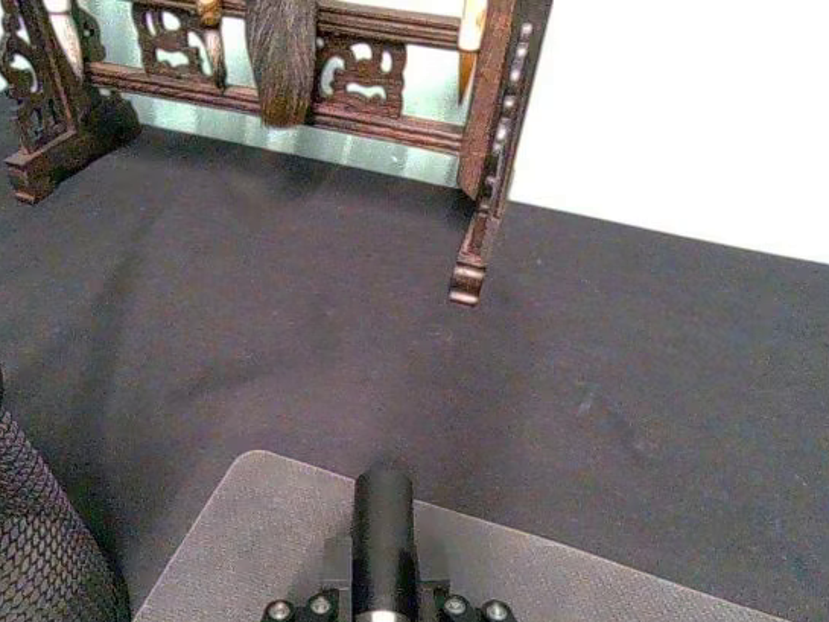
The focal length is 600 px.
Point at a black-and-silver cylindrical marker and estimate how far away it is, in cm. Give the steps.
Location: (384, 554)
Opposite edges: (354, 573), (416, 572)
Span in the image = √((416 - 354)² + (573 - 572)²) = 62 px
Real span ≈ 1.6 cm
Distance = focal length · real span / span in the image = 600 · 1.6 / 62 = 15.5 cm
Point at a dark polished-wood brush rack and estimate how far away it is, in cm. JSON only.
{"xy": [70, 122], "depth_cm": 34.5}
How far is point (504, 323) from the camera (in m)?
0.273
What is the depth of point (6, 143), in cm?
38.7
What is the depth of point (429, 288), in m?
0.290
